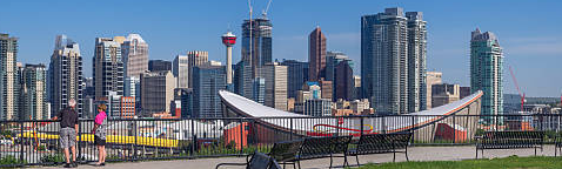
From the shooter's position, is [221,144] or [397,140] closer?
[397,140]

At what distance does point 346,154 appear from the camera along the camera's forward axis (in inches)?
512

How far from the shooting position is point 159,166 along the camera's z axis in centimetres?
1386

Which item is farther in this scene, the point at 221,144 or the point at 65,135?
the point at 221,144

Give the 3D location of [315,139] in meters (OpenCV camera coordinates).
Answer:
(0.66, 1.04, 12.12)

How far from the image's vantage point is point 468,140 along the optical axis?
2049cm

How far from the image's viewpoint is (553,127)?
20456mm

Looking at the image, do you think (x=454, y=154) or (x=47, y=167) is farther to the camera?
(x=454, y=154)

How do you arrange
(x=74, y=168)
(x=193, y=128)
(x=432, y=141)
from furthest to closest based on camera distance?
(x=432, y=141)
(x=193, y=128)
(x=74, y=168)

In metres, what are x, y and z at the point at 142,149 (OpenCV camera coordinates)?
(-3.33, 1.57, 15.31)

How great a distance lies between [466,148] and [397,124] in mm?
5780

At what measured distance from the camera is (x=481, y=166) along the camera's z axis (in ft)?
40.4

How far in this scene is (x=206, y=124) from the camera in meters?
17.4

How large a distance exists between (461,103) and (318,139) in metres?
47.7

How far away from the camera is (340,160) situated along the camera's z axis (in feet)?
48.8

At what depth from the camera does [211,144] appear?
16285mm

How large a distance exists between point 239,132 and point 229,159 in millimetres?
1945

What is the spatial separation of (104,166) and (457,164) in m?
7.52

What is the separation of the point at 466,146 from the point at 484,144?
15.6ft

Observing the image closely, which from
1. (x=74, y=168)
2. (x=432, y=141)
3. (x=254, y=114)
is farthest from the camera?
(x=254, y=114)

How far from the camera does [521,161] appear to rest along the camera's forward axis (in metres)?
13.2

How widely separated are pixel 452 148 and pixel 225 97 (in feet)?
134

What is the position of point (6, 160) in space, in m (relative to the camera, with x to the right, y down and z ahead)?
(-5.91, 1.63, 13.71)
